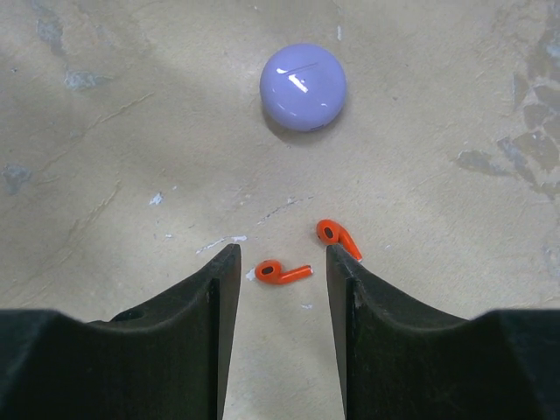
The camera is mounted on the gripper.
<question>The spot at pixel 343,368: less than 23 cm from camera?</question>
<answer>Yes.</answer>
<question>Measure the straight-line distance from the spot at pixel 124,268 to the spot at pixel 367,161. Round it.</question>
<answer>16 cm.</answer>
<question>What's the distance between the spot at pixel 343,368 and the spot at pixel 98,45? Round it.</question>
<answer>23 cm.</answer>
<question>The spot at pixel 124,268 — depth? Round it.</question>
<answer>20 cm.</answer>
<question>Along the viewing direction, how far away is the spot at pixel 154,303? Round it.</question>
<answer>9 cm.</answer>
